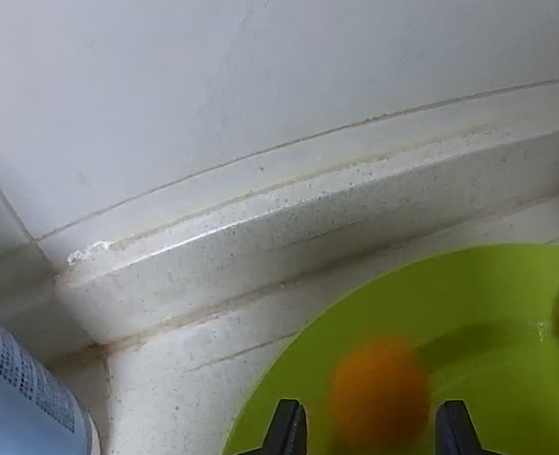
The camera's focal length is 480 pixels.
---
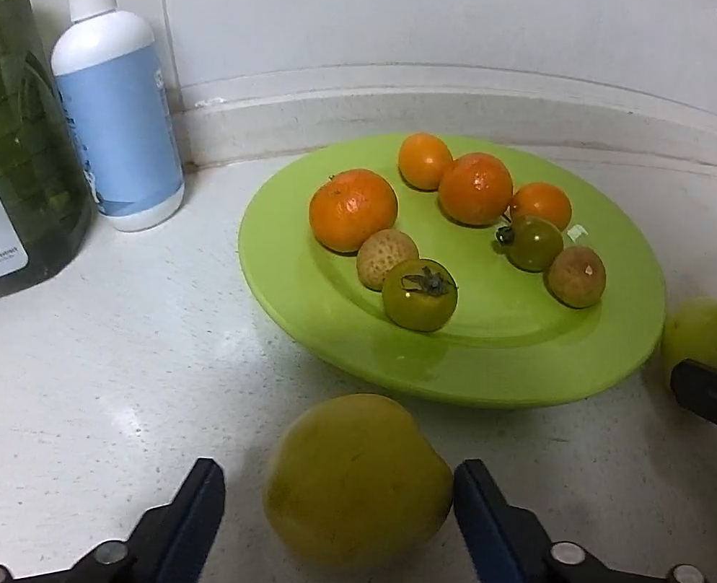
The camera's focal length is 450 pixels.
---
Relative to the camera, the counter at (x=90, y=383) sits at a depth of 6.5 inches.
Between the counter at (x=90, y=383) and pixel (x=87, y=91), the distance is 5.8 inches.
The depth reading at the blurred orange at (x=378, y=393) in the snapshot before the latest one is 5.7 inches.
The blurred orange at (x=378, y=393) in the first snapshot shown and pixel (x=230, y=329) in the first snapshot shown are 3.5 inches apart.
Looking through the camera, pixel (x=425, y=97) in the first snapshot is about 7.7 inches away.
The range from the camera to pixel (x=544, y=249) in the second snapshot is 7.8 inches.
